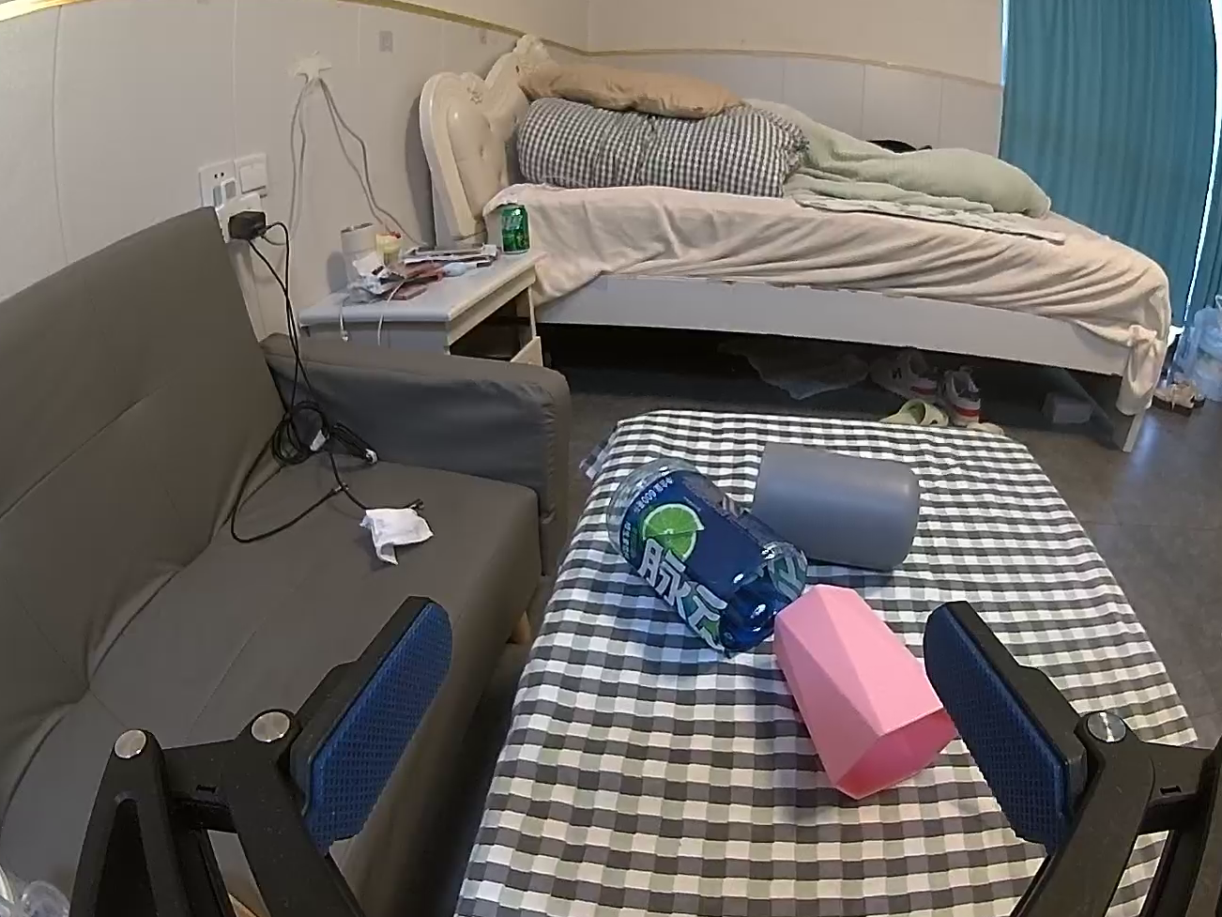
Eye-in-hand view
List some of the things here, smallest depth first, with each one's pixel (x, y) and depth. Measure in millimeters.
1. pink plastic cup: [871, 712]; 205 mm
2. blue beverage bottle: [725, 573]; 278 mm
3. gray cylinder: [838, 509]; 335 mm
4. white crumpled tissue: [389, 528]; 631 mm
5. white nightstand: [450, 310]; 966 mm
6. bed: [1087, 304]; 1246 mm
7. green can: [513, 218]; 1254 mm
8. checkered pillow: [744, 150]; 1416 mm

